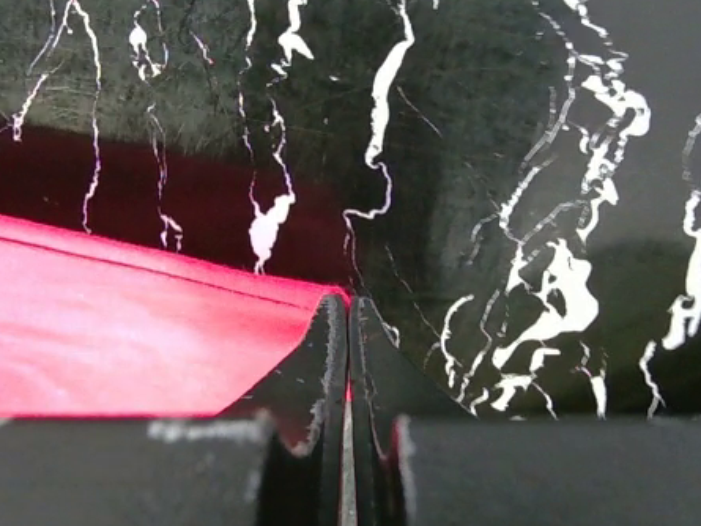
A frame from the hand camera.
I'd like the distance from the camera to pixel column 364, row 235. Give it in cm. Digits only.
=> 24.4
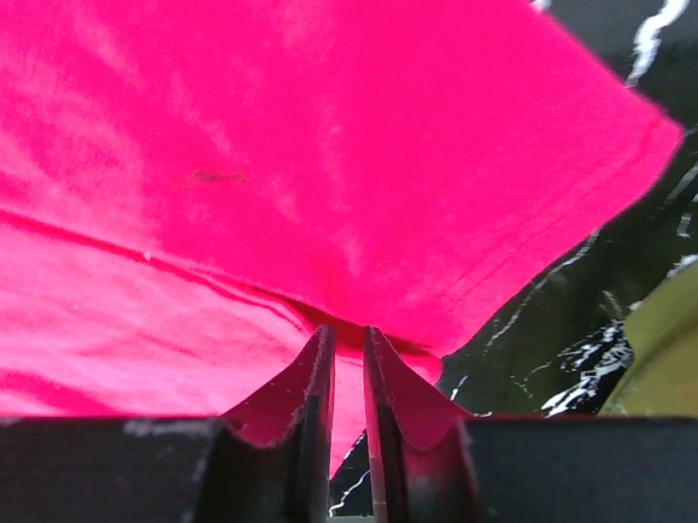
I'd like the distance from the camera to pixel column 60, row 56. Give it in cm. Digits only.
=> 10.9
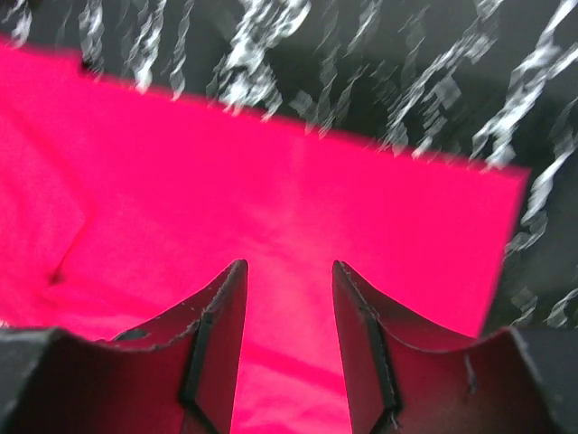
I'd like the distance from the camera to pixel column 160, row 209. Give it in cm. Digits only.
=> 34.6
